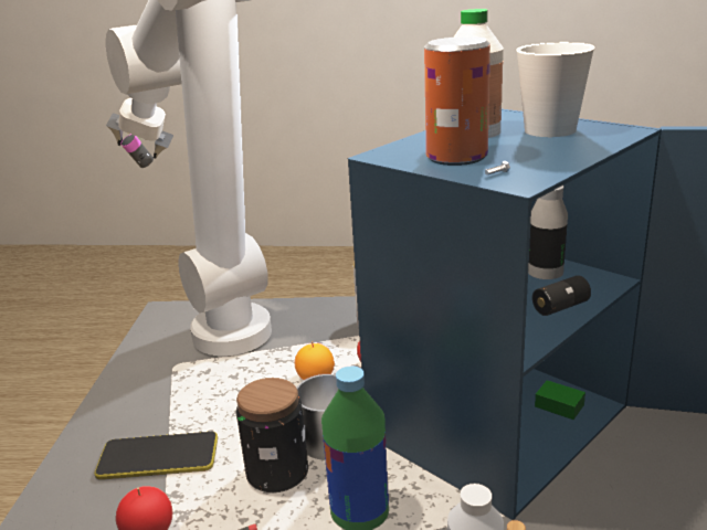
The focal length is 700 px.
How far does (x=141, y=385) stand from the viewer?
1.10 m

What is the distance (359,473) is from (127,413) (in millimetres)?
433

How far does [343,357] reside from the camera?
3.735 ft

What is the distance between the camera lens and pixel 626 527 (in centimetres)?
79.3

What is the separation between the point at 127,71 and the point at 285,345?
512mm

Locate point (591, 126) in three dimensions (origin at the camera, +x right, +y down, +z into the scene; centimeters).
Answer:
(28.3, -16.5, 85.0)

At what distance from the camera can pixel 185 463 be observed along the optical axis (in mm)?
912

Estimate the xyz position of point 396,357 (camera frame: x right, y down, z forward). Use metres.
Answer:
(0.051, 0.111, 0.853)

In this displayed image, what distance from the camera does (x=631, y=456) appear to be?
0.90 m

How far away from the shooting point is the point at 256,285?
115.5 cm

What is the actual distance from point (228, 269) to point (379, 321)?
1.167 ft

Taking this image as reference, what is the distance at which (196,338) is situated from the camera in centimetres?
116.7

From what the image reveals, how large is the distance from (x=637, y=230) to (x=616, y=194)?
5.0 centimetres

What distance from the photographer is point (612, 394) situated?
3.238ft

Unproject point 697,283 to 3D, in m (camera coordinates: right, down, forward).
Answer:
(0.423, 0.022, 0.885)

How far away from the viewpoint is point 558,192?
87.4 cm
